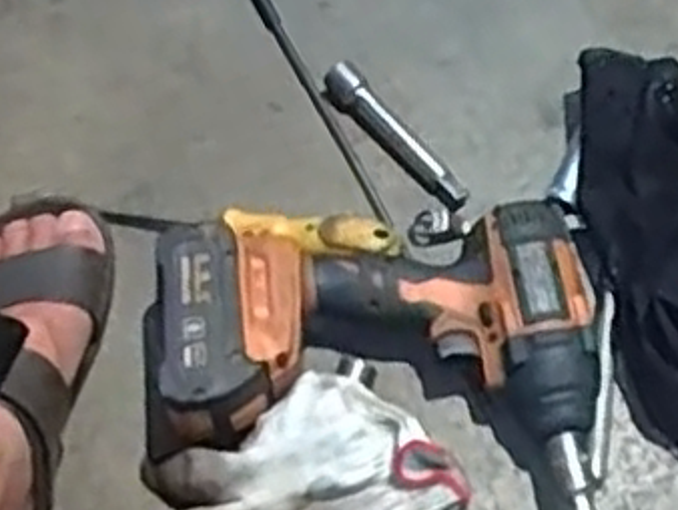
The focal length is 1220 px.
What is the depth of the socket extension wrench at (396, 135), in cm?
79.0
